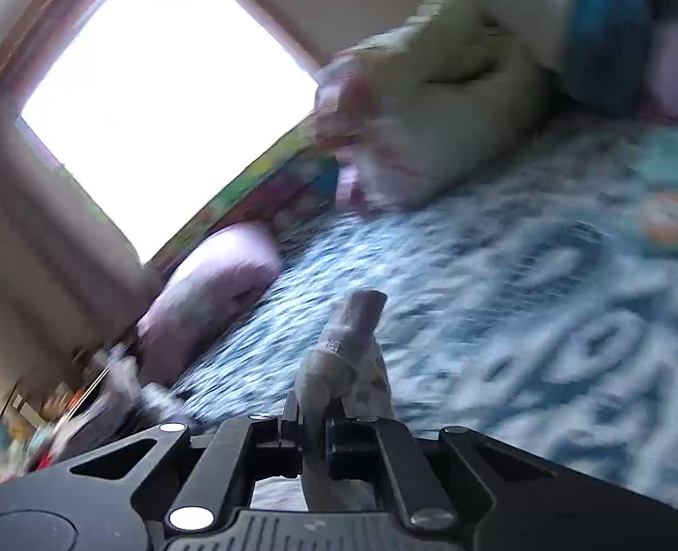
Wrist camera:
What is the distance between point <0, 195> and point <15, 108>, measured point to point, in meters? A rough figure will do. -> 0.5
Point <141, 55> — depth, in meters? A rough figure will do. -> 1.6
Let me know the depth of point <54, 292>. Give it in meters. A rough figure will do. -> 1.9
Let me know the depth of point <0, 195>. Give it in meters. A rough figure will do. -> 1.7
